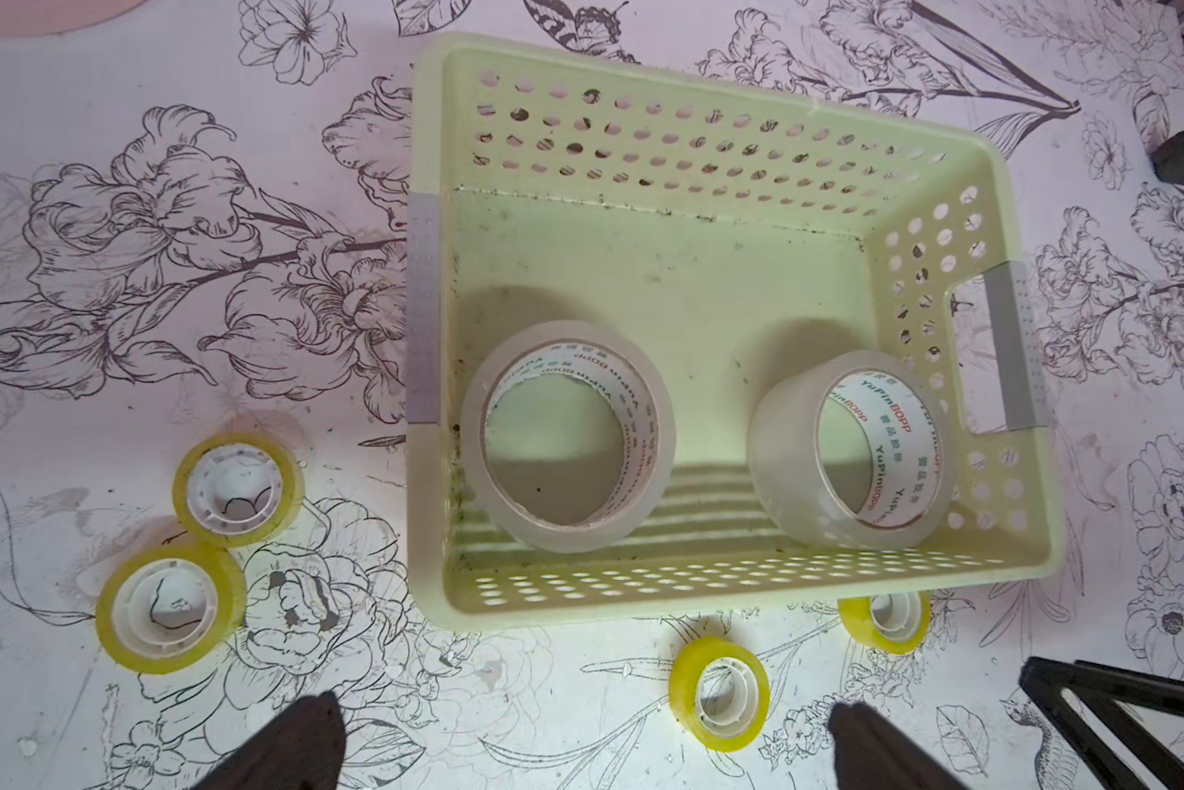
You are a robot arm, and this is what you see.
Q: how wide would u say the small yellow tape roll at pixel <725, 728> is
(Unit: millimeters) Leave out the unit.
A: 55
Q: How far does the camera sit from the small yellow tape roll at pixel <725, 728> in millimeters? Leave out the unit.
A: 262
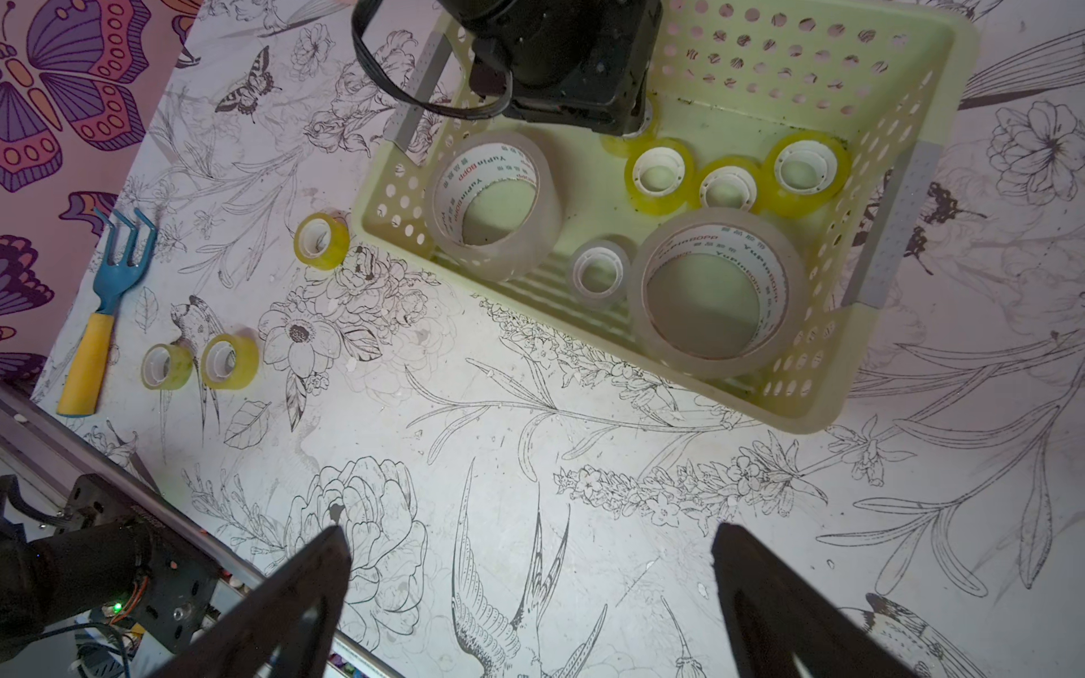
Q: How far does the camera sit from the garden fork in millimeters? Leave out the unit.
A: 419
